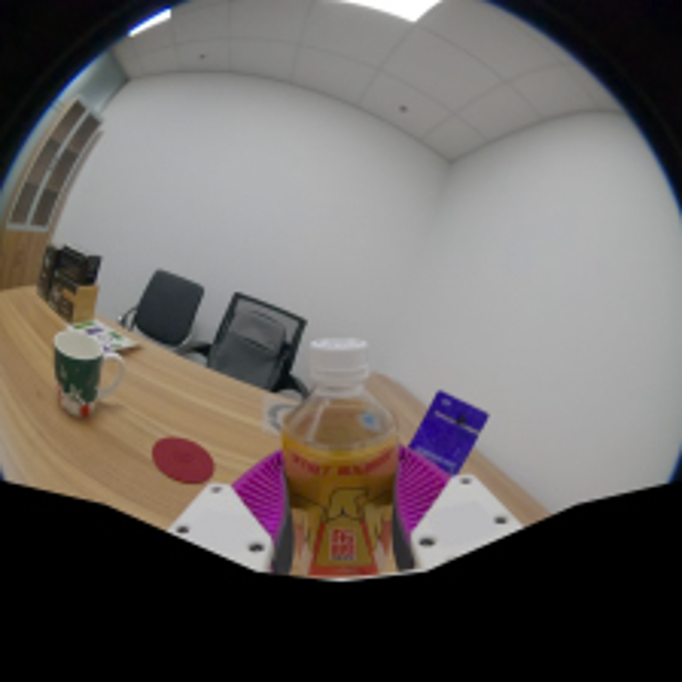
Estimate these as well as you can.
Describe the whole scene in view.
A wide fisheye view shows a room with white walls, a tiled ceiling and a wooden table with dark office chairs beyond it. Various items sit on the table, including a mug, a flat red disc and a blue-purple packet or card. In the foreground, a bottle with a white cap stands between the ribbed magenta fingers of a gripper.
For the red round coaster near <184, 458> and the spot at pixel <299, 327>, which is farther from the camera? Use a full sentence.
Comparing how far the red round coaster near <184, 458> and the spot at pixel <299, 327> are from the camera, the farther is the spot at pixel <299, 327>.
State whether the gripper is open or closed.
The gripper appears to be closed around a bottle, with its fingers held apart by it.
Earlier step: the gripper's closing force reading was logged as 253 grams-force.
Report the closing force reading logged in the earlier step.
The logged closing force reading was 253 grams-force.
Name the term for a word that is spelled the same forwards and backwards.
Such a word is called a palindrome.
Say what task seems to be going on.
The gripper seems to be picking up or moving a bottle of amber-coloured drink at a table.
